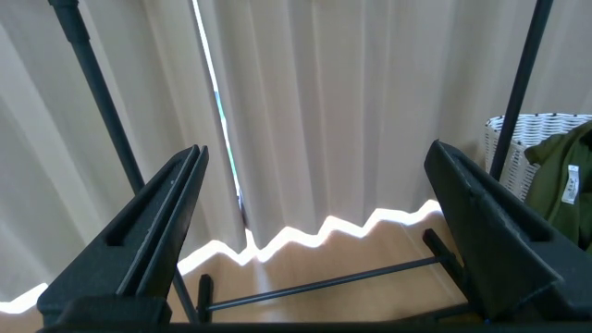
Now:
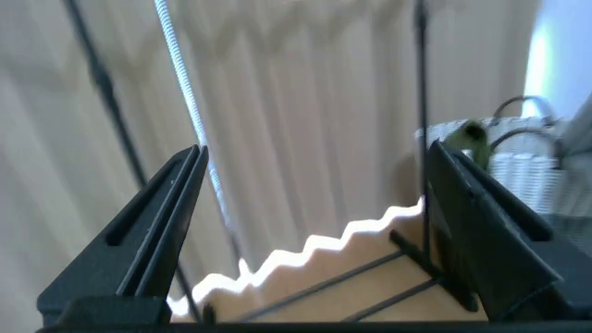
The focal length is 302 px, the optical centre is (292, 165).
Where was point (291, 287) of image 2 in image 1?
[299, 272]
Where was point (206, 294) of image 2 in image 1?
[207, 259]
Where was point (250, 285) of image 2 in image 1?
[255, 258]
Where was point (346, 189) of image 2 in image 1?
[382, 172]
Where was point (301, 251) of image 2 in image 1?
[316, 233]
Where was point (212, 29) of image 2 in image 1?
out of view
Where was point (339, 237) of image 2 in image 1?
[363, 224]
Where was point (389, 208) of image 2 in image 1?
[427, 202]
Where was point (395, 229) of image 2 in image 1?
[432, 229]
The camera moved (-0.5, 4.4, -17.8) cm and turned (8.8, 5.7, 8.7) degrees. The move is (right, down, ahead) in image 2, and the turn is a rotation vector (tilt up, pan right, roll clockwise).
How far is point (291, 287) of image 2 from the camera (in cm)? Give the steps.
In image 1: (299, 272)
Lens distortion: small
Corrected for the turn = (299, 272) rotated by (-8.8, -5.7, -8.7) degrees = (289, 327)
Disparity in y = 327 - 287 = 40 px
Pixels from centre = 327 - 165 = 162 px
Depth = (focal length * move down - pixels from centre * move ahead) / disparity = (302 * 4.4 - 162 * (-17.8)) / 40 = (1328.8 - (-2883.6)) / 40 = 4212.4 / 40 = 105.3 cm
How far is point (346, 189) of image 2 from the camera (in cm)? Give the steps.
In image 1: (382, 172)
Lens distortion: small
Corrected for the turn = (382, 172) rotated by (-8.8, -5.7, -8.7) degrees = (355, 207)
Disparity in y = 207 - 189 = 18 px
Pixels from centre = 207 - 165 = 42 px
Depth = (focal length * move down - pixels from centre * move ahead) / disparity = (302 * 4.4 - 42 * (-17.8)) / 18 = (1328.8 - (-747.6)) / 18 = 2076.4 / 18 = 115.4 cm
